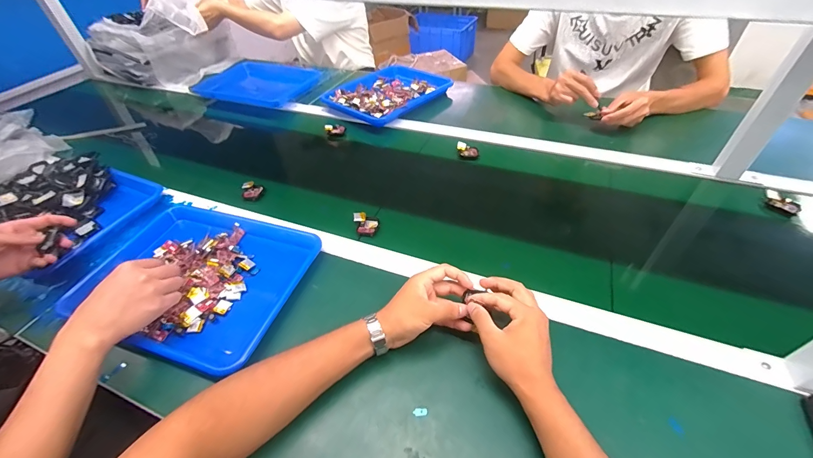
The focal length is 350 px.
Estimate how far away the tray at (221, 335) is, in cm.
56.1
